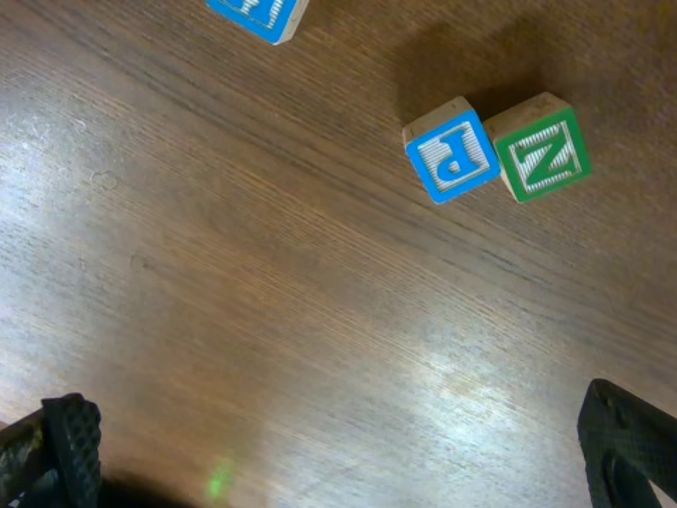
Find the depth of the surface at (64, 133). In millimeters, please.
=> 227 mm.
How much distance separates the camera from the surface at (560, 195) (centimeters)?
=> Looks like 21.9 cm.
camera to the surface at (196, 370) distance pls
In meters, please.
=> The camera is 0.299 m from the surface at (196, 370).
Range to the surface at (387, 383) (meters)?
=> The depth is 0.288 m.
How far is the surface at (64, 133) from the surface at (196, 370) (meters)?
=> I'd say 0.162 m.
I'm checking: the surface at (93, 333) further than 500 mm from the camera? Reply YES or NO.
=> NO
